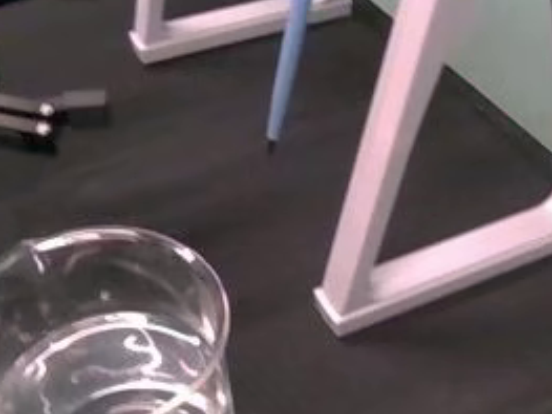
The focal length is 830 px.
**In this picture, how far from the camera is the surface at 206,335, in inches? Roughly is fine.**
11in.

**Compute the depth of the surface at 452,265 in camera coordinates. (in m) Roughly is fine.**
0.42m.

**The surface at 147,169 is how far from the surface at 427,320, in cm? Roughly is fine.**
20cm.

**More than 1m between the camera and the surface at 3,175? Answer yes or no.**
No.

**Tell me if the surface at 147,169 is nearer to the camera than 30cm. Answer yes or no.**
No.

